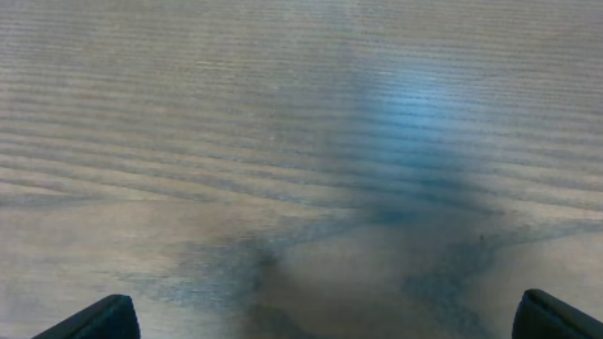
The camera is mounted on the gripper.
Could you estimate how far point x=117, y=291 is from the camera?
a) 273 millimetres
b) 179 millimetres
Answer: b
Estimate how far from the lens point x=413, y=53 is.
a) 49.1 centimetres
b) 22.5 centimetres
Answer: b
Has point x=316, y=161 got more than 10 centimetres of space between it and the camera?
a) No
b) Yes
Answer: b
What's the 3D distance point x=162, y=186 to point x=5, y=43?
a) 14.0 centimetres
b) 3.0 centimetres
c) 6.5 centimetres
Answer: a
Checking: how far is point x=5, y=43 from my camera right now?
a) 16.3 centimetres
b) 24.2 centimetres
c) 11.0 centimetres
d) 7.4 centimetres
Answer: b
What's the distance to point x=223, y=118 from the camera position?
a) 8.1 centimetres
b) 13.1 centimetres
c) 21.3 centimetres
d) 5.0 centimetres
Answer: c
